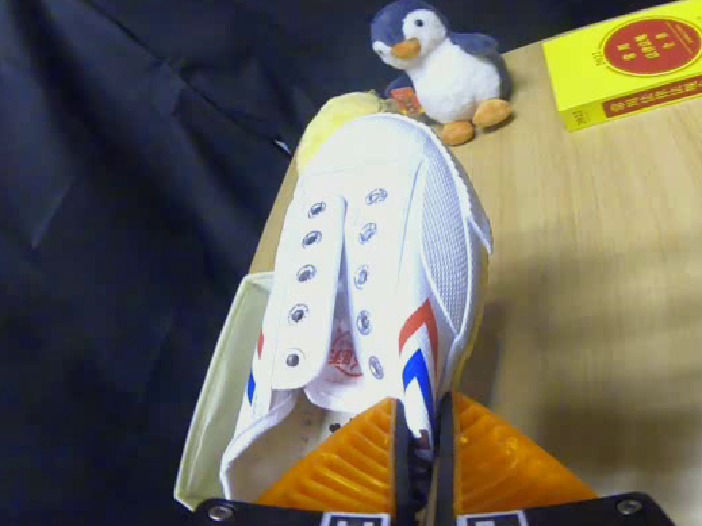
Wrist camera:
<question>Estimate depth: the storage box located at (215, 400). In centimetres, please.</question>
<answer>38.1 cm</answer>
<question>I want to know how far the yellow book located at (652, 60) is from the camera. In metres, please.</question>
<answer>0.374 m</answer>
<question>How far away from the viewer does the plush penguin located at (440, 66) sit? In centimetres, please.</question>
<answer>50.8 cm</answer>
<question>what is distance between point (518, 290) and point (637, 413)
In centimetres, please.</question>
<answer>18.0 cm</answer>
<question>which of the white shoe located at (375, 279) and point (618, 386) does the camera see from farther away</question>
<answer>Point (618, 386)</answer>
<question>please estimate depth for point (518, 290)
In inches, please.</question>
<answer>16.1 in</answer>
